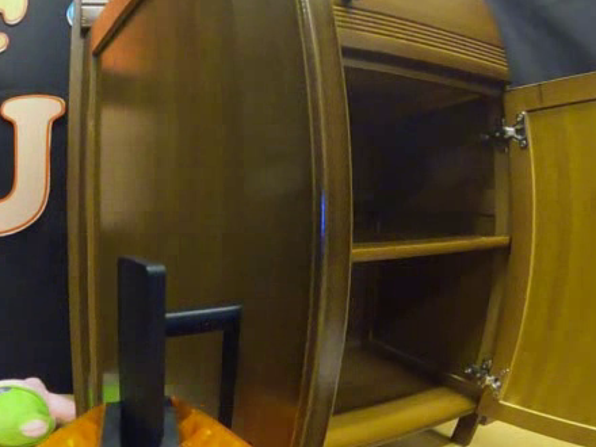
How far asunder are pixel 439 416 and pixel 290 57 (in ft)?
2.108

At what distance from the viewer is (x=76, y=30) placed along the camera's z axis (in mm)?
318

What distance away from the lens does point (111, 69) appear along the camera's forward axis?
0.954 feet

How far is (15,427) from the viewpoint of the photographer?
1.574ft

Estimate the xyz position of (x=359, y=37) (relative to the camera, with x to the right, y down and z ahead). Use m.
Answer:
(0.083, -0.223, 0.437)

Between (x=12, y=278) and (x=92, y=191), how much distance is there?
0.554 m

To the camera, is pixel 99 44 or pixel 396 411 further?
pixel 396 411

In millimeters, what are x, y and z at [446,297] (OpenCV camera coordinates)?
(267, 140, 719)

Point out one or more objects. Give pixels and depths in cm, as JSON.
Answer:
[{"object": "green plush toy", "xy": [8, 415], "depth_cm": 48.1}, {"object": "shoe cabinet", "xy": [413, 30], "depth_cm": 47.6}]

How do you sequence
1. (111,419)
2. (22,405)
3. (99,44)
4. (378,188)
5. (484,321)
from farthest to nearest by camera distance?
(378,188)
(484,321)
(22,405)
(99,44)
(111,419)

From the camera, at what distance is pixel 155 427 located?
0.100 m

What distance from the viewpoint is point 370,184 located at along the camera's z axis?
86.1 cm

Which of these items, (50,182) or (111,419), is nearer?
(111,419)

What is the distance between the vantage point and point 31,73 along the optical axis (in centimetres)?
67.6

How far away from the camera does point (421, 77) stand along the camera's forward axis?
1.606 feet

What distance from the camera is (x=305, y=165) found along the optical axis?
126 millimetres

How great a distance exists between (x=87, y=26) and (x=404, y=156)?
0.615 metres

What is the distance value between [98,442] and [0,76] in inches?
33.54
